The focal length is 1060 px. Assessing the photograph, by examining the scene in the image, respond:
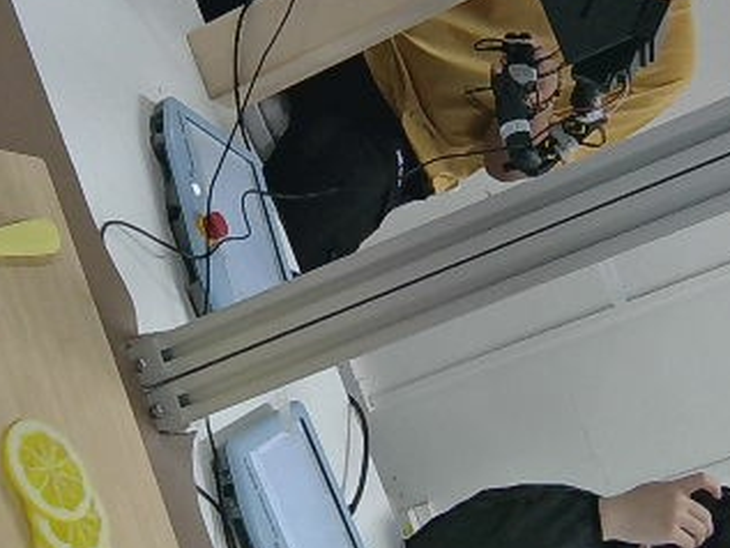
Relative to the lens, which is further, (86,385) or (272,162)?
(272,162)

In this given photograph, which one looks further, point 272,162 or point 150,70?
point 272,162

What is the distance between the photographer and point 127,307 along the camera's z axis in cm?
72.6

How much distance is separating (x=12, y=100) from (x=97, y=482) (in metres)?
0.271

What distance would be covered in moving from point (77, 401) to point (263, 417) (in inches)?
19.03

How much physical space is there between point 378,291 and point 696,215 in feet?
0.632

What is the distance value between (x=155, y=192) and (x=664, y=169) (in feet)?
2.041

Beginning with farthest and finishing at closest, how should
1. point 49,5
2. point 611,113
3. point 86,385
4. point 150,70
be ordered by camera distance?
point 611,113 → point 150,70 → point 49,5 → point 86,385

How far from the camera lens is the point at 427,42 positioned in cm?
167.6

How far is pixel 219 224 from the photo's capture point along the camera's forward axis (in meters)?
1.098

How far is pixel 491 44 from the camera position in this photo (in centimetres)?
164.7

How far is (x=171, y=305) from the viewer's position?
3.392 ft

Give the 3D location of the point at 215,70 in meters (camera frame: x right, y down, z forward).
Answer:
(-0.190, -0.259, 1.359)

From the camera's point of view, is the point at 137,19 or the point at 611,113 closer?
the point at 137,19

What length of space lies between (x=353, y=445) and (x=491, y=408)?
4.197 feet

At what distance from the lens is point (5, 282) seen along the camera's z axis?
1.926 feet

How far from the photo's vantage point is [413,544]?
1377mm

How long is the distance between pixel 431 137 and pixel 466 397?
1.017 metres

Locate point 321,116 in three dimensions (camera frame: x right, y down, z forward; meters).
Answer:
(-0.068, -0.245, 1.662)

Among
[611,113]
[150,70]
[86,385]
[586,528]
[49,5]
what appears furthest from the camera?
[611,113]

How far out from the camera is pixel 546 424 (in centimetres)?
255.9

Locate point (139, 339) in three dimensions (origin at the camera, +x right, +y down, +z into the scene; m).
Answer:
(-0.150, 0.044, 0.707)

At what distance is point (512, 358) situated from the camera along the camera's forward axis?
2569mm
